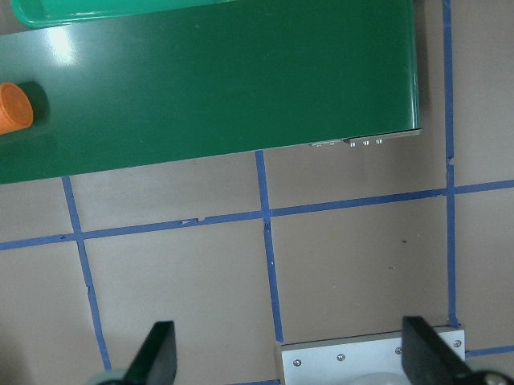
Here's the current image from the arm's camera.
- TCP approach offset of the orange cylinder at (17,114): 21.3 centimetres.
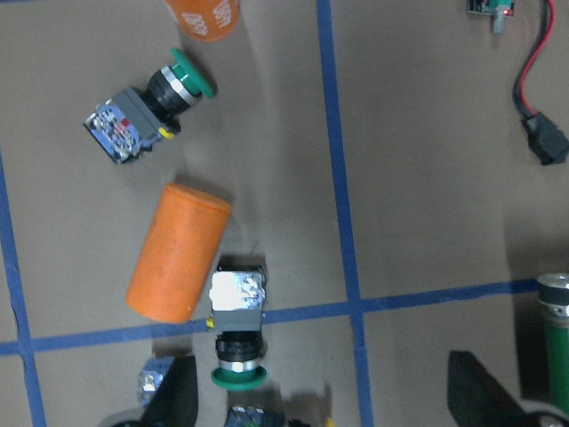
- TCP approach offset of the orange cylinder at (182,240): 9.9 centimetres.
